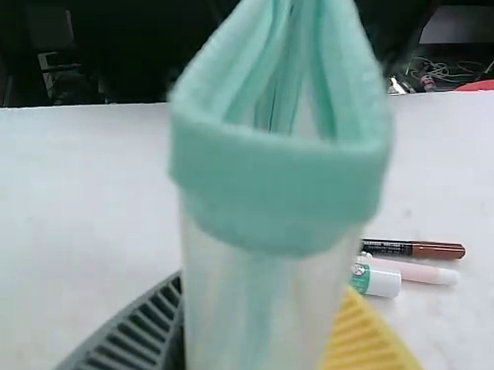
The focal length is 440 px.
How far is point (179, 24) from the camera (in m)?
0.535
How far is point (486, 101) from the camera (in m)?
0.492
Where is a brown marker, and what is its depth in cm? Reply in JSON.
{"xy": [414, 251], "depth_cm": 31.7}
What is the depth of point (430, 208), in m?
0.358
